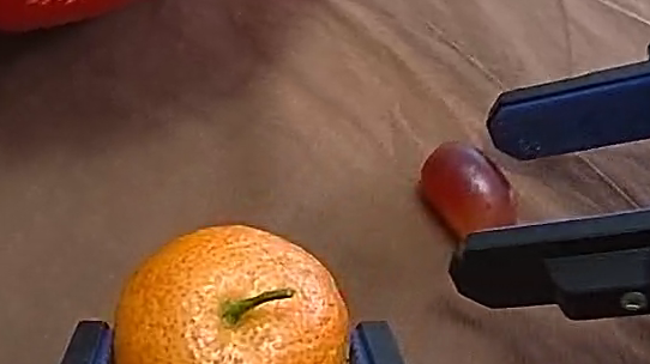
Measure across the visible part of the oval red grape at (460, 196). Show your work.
Physical size ≈ 1.8 cm
Edges: (437, 217), (497, 165)
Size in the image = sqrt((497 - 437)^2 + (217 - 165)^2) = 79 px
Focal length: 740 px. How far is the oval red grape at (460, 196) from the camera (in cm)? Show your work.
Distance from the camera = focal length * physical size / size in the image = 740 * 1.8 / 79 = 16.9 cm
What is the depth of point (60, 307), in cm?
14.9
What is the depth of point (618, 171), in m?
0.185
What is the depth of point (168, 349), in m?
0.104
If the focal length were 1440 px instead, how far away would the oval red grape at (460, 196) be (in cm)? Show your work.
Distance from the camera = focal length * physical size / size in the image = 1440 * 1.8 / 79 = 32.8 cm
